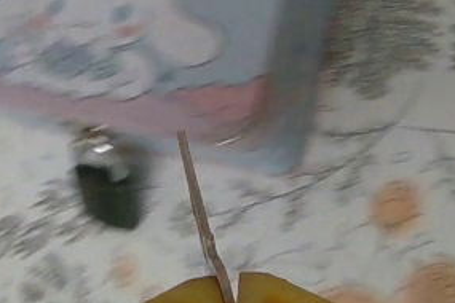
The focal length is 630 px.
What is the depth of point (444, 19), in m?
0.277
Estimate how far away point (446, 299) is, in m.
0.240
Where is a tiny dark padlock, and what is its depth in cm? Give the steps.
Location: (107, 169)
Opposite edges: (78, 182), (140, 174)
Size in pixels = √((140 − 78)² + (182 − 174)²) = 63 px
Actual size ≈ 2.9 cm
Distance = focal length × actual size ÷ size in pixels = 630 × 2.9 ÷ 63 = 29.0 cm
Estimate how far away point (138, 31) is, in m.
0.245
